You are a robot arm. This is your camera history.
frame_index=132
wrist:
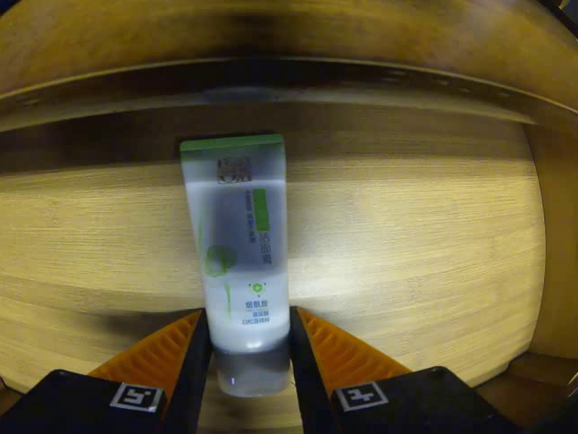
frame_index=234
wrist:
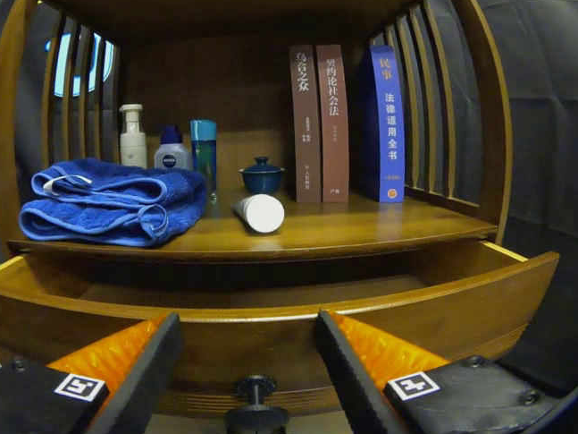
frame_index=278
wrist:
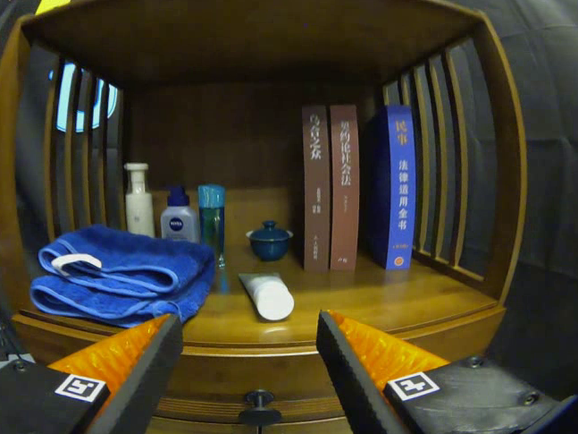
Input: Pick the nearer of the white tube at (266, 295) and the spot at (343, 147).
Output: The white tube at (266, 295) is nearer the lens.
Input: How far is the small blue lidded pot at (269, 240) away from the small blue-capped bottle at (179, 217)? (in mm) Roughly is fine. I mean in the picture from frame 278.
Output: The distance is about 149 millimeters.
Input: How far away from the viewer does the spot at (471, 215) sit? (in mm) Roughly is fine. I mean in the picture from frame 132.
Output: Close to 152 millimeters.
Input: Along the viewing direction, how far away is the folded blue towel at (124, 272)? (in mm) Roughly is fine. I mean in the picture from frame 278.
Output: Close to 253 millimeters.
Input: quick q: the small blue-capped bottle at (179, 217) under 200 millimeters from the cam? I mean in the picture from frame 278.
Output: no
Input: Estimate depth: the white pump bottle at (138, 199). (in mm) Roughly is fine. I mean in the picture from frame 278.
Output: Around 409 millimeters.
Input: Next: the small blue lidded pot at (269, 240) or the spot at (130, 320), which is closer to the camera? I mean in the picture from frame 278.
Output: The closer one is the spot at (130, 320).
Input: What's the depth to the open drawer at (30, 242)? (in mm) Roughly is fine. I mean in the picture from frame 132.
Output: Depth: 117 millimeters.
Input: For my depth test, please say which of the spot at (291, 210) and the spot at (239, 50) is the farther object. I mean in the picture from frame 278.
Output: The spot at (291, 210), by depth.
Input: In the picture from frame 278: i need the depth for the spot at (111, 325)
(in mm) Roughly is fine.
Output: Roughly 224 millimeters.
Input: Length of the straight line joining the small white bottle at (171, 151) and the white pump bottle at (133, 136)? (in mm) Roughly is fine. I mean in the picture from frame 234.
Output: Somewhere around 69 millimeters.
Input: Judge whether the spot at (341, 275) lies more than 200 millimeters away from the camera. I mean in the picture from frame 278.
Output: yes
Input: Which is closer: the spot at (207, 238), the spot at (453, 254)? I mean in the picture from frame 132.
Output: The spot at (207, 238) is closer to the camera.
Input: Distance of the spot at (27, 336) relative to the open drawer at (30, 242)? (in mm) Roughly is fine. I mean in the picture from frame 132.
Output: The distance is about 85 millimeters.
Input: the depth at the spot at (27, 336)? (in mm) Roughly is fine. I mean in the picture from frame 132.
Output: Its depth is about 120 millimeters.
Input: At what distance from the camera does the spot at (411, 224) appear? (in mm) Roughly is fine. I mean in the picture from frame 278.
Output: Roughly 402 millimeters from the viewpoint.
